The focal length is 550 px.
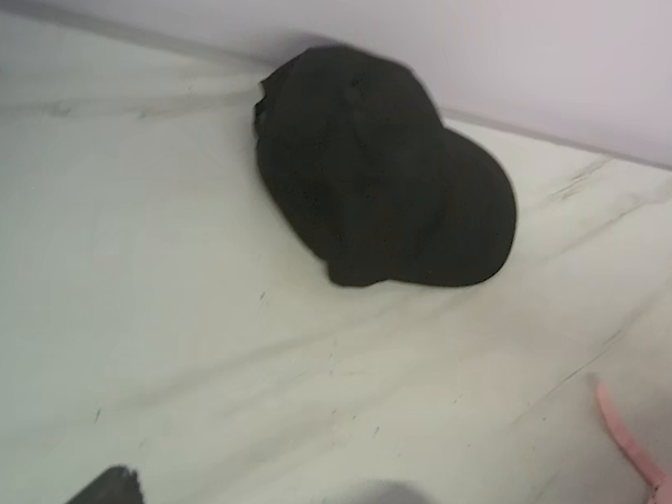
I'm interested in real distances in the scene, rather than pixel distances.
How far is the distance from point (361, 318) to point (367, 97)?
0.170 meters

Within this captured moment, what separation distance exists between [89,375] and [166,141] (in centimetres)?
18.7

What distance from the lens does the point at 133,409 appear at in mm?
402

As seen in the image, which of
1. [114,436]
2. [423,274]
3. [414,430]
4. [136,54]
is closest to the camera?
[114,436]

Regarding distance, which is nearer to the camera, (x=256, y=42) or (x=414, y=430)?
(x=414, y=430)

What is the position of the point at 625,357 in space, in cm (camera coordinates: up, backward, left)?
(-9.6, -50.6, -28.2)

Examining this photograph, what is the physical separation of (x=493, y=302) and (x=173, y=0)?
39.9 cm

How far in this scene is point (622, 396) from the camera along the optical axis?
489 millimetres

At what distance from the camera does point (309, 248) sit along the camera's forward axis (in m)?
0.468

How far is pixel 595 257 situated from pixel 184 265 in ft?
1.313

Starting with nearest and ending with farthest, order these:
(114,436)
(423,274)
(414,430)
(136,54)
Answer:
(114,436) → (414,430) → (423,274) → (136,54)

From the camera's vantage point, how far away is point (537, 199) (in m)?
0.565

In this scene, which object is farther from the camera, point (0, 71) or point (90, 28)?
point (90, 28)

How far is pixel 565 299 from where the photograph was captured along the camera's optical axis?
51.9cm

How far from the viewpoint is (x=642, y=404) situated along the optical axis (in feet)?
1.606

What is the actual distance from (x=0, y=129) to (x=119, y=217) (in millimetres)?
112

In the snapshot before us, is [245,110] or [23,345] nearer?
[23,345]

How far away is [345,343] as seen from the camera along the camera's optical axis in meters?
0.452

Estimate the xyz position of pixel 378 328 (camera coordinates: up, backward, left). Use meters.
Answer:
(-0.057, -0.464, -0.038)

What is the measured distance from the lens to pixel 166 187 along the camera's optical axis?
47.5 centimetres

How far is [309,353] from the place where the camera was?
0.443 metres

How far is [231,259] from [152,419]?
121 millimetres

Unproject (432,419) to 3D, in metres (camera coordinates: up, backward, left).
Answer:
(-0.122, -0.443, -0.080)
